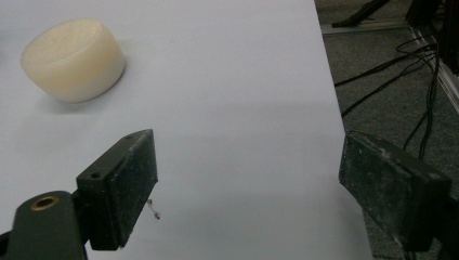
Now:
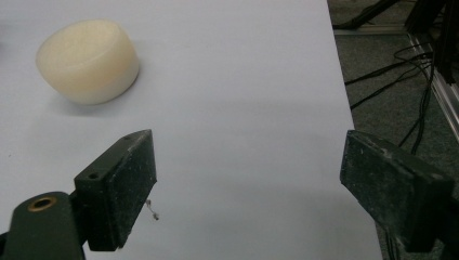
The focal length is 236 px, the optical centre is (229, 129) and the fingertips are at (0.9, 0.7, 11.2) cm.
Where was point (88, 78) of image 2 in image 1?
[70, 74]
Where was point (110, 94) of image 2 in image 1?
[96, 91]
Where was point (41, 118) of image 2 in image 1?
[30, 118]
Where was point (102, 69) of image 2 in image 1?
[84, 65]
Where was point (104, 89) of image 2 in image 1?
[87, 85]
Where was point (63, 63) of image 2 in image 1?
[45, 60]
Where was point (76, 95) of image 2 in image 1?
[61, 93]
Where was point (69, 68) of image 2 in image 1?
[51, 65]
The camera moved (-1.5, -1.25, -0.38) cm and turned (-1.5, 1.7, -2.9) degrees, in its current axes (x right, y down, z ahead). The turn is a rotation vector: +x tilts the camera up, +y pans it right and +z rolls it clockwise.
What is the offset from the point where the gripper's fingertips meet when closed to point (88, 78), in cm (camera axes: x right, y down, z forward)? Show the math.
Same point in image 1: (70, 74)
Lens distortion: small
Without the rotation = (70, 74) rotated by (1.5, -1.7, 2.9) degrees = (62, 58)
Parallax in x = 62 - 88 = -26 px
Pixels from centre = 62 - 229 = -167 px
Depth = (focal length * move right - pixels from centre * move ahead) / parallax = (236 * (-1.5) - (-167) * (-0.38)) / (-26) = (-354 - 63.46) / (-26) = -417.46 / (-26) = 16.1 cm
Right of the camera = (x - centre x) * depth / focal length = (88 - 229) * 16.1 / 236 = -9.6 cm
Down from the camera = (y - centre y) * depth / focal length = (78 - 129) * 16.1 / 236 = -3.5 cm
From the fingertips = (right, down, depth) - fingertips = (-9.6, -3.5, 16.1) - (0.9, 0.7, 11.2) = (-10.5, -4.2, 4.9) cm
Between the fingers? no
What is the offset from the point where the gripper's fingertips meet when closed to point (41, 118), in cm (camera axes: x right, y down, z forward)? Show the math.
Same point in image 1: (30, 118)
Lens distortion: small
Without the rotation = (30, 118) rotated by (1.5, -1.7, 2.9) degrees = (18, 101)
Parallax in x = 18 - 41 = -23 px
Pixels from centre = 18 - 229 = -211 px
Depth = (focal length * move right - pixels from centre * move ahead) / parallax = (236 * (-1.5) - (-211) * (-0.38)) / (-23) = (-354 - 80.18) / (-23) = -434.18 / (-23) = 18.9 cm
Right of the camera = (x - centre x) * depth / focal length = (41 - 229) * 18.9 / 236 = -15.1 cm
Down from the camera = (y - centre y) * depth / focal length = (118 - 129) * 18.9 / 236 = -0.9 cm
From the fingertips = (right, down, depth) - fingertips = (-15.1, -0.9, 18.9) - (0.9, 0.7, 11.2) = (-16.0, -1.6, 7.7) cm
Between the fingers? no
